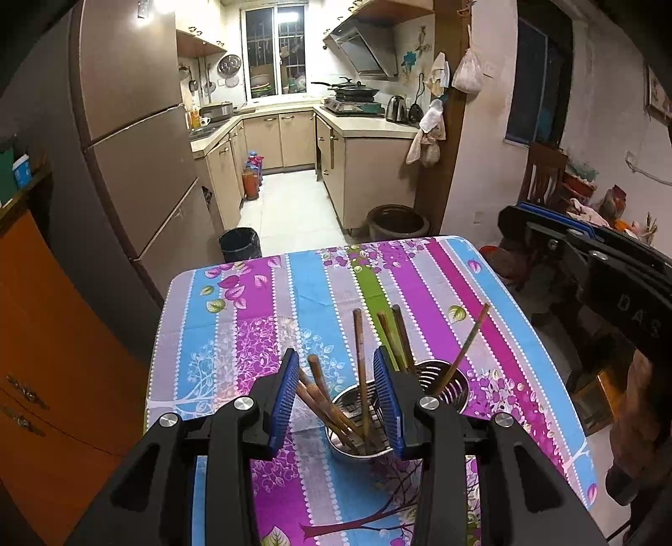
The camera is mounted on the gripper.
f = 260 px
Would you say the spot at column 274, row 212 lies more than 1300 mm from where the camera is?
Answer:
Yes.
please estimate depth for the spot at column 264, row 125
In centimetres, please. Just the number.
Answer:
235.9
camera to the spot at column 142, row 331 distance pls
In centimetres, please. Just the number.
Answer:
75.8
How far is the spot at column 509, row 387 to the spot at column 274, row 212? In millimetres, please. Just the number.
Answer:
2175
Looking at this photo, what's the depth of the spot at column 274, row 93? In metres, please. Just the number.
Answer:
2.533
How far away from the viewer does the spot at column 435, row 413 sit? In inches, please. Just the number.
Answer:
2.9
